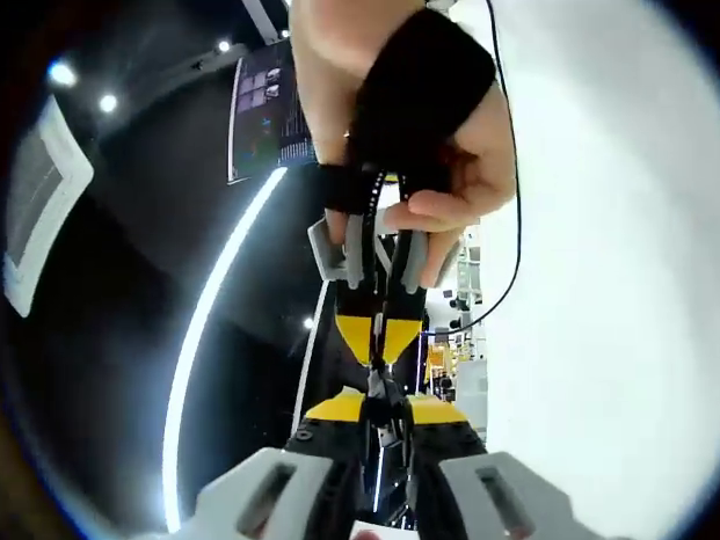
Please identify which of the spot at pixel [472, 399] and the poster at [263, 109] is nearest the camera.
poster at [263, 109]

Estimate how far from the lens the spot at pixel [200, 249] is. Report lengths in centimeters. Digits only.
195

Which has the lower depth value, the spot at pixel [321, 319] or the spot at pixel [217, 111]?
spot at pixel [217, 111]

How far back from the lens is the spot at pixel [546, 284] in centimeters? Digits only.
24

